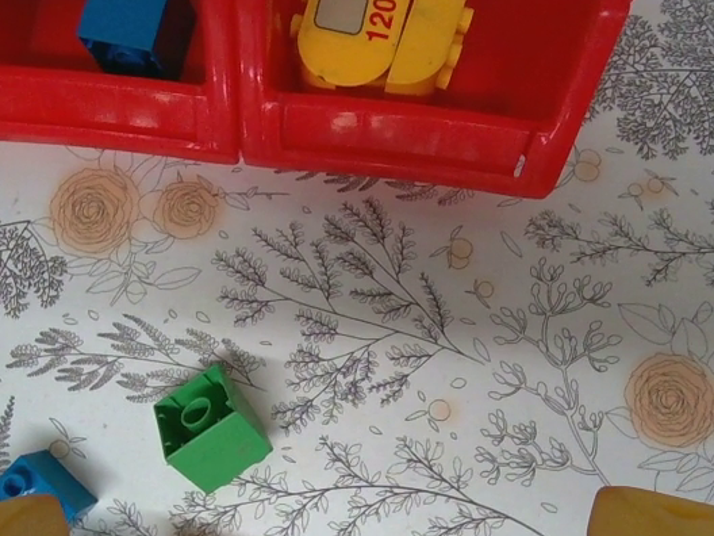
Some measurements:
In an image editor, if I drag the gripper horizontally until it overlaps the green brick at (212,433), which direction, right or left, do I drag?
left
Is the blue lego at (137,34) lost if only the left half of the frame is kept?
no
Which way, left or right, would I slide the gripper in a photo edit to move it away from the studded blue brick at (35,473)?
right
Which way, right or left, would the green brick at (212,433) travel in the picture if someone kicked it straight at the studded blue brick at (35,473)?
left
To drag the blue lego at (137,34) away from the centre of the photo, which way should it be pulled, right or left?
left
